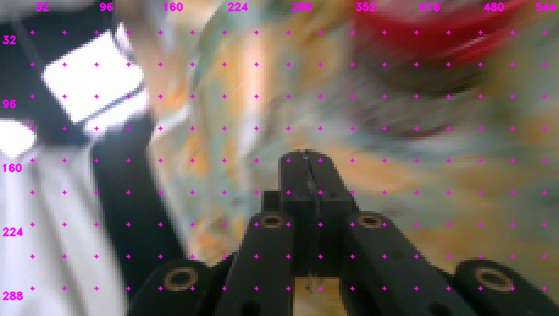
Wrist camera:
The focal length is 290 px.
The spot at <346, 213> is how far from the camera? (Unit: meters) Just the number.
0.076
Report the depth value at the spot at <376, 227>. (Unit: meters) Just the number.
0.068
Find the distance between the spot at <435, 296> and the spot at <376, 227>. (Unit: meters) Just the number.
0.022
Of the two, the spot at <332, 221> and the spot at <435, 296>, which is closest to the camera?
spot at <435, 296>
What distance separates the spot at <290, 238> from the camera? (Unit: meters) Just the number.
0.063
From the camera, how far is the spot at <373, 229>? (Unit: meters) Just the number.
0.066
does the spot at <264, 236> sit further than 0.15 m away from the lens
No.
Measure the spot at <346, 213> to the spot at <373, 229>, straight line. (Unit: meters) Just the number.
0.011
